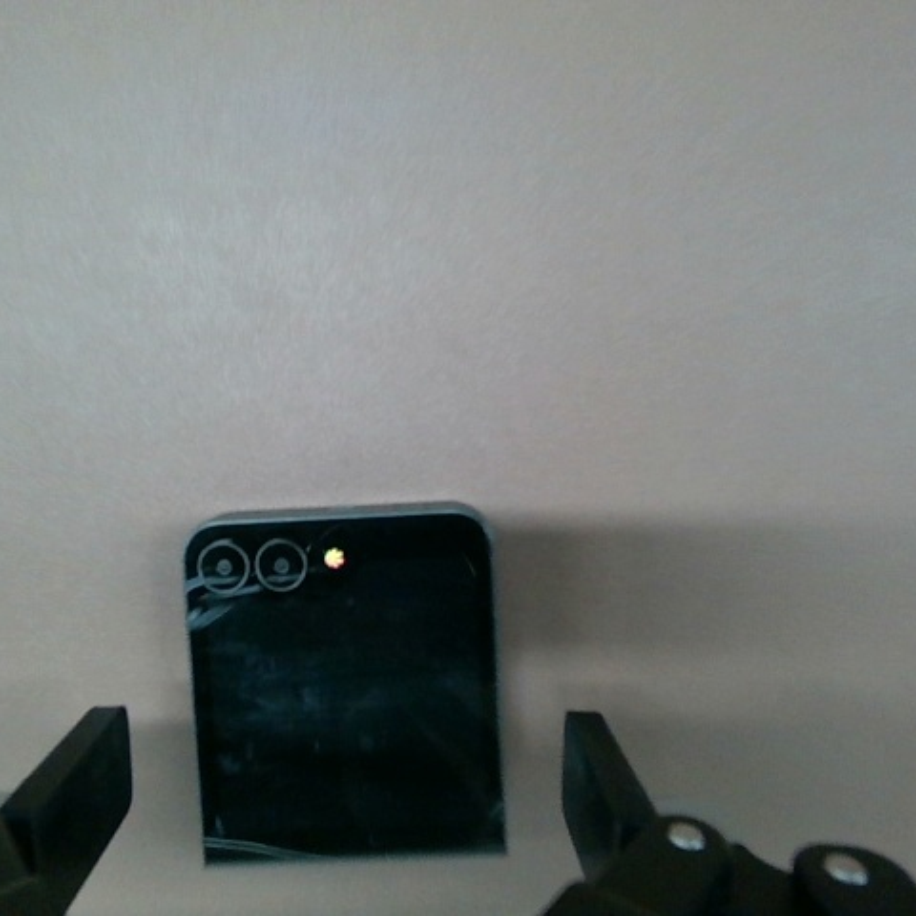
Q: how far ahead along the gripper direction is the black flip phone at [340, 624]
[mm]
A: 12mm
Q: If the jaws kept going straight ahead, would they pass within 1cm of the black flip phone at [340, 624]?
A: Nope
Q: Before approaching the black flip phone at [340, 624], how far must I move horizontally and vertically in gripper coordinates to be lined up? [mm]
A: 3mm left, 20mm up
